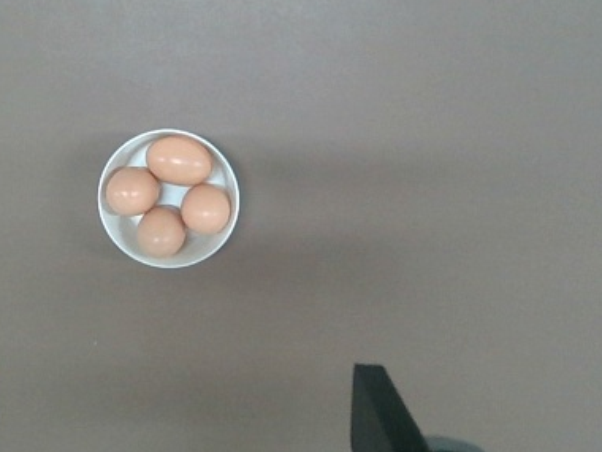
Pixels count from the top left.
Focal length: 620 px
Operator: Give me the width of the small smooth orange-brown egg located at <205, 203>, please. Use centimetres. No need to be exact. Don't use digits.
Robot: Four centimetres.
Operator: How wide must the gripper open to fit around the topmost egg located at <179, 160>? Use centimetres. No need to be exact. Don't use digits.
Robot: Six centimetres.
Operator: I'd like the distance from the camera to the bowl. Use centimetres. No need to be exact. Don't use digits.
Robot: Fifty-three centimetres.
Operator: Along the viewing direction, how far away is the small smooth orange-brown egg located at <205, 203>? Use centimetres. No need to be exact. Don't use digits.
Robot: Fifty-two centimetres.
